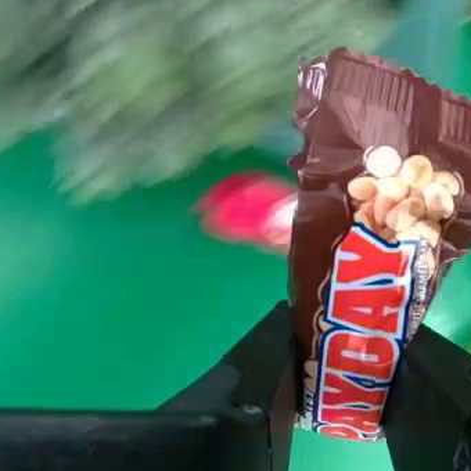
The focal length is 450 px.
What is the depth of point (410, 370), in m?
0.075
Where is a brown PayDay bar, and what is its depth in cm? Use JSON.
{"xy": [406, 162], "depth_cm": 7.1}
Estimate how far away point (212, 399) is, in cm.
6.1
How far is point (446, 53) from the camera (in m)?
0.278
